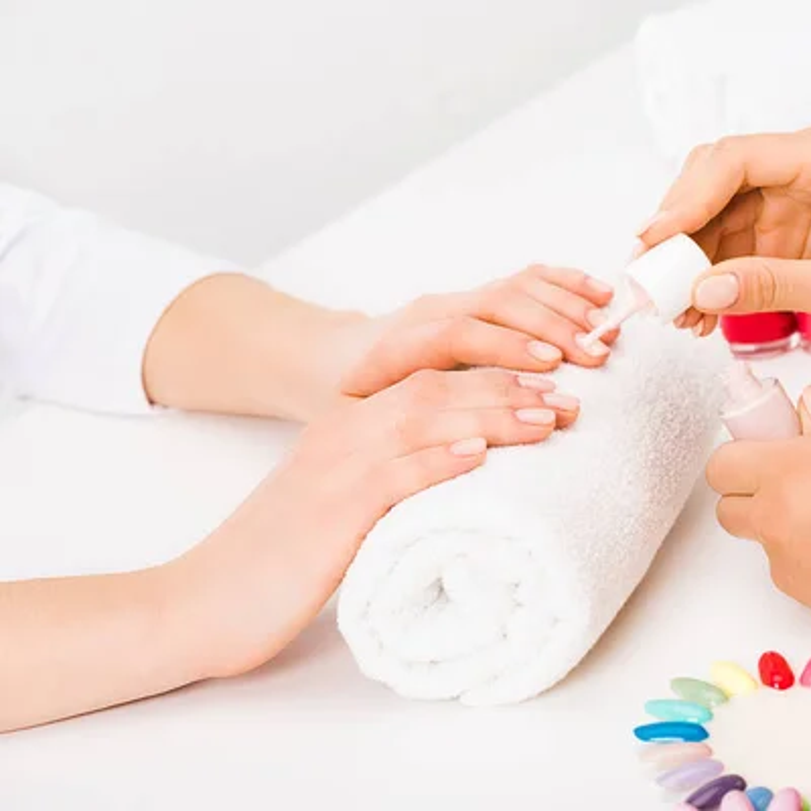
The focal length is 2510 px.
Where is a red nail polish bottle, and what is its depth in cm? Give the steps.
Pixel: (761, 333)
Edges: (722, 335), (797, 331)
Size in pixels = sqrt((797 - 722)**2 + (335 - 331)**2) = 75 px
Actual size ~ 3.6 cm
Depth = focal length * actual size / size in pixels = 2510 * 3.6 / 75 = 120.5 cm
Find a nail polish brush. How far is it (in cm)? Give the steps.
Pixel: (655, 284)
Edges: (582, 343), (700, 250)
Size in pixels = sqrt((700 - 582)**2 + (343 - 250)**2) = 150 px
Actual size ~ 5.9 cm
Depth = focal length * actual size / size in pixels = 2510 * 5.9 / 150 = 98.7 cm
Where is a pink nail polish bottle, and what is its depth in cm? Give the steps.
Pixel: (757, 406)
Edges: (726, 378), (793, 436)
Size in pixels = sqrt((793 - 726)**2 + (436 - 378)**2) = 89 px
Actual size ~ 3.6 cm
Depth = focal length * actual size / size in pixels = 2510 * 3.6 / 89 = 101.5 cm
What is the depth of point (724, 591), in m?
1.016
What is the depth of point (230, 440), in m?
1.222
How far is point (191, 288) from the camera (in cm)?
128.2
